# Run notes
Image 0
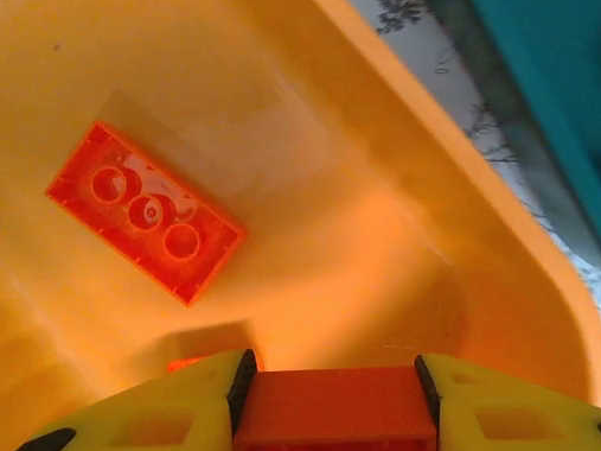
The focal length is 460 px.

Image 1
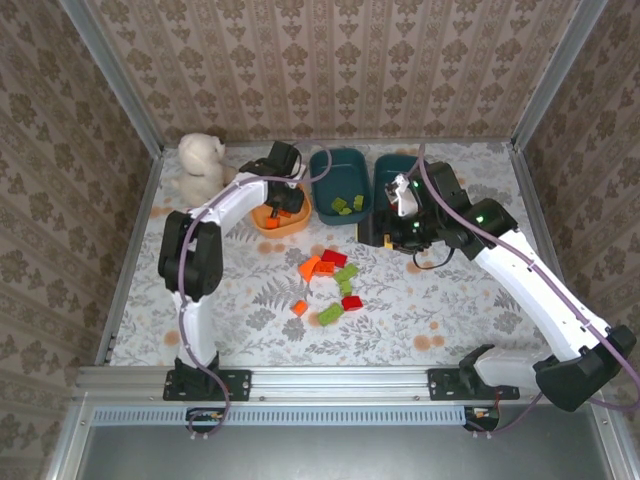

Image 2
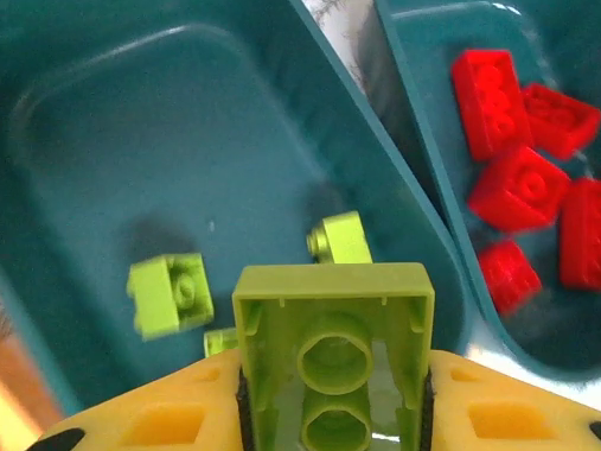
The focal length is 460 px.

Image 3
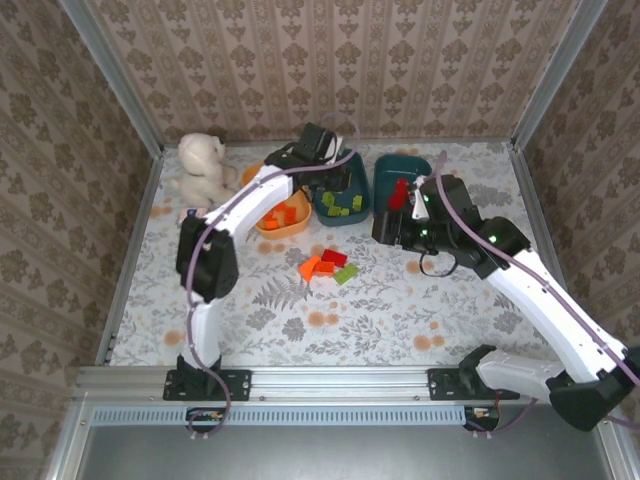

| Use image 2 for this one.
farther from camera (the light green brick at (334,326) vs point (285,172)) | Point (285,172) |
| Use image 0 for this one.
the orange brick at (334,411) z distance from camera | 7.4 cm |
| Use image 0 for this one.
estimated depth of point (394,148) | 13.3 cm |
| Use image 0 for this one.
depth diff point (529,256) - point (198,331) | -7.3 cm |
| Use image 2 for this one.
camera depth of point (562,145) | 26.8 cm |
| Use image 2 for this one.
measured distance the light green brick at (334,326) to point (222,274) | 17.5 cm |
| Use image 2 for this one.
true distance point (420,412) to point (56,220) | 21.4 cm |
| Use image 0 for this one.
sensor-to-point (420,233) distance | 15.8 cm |
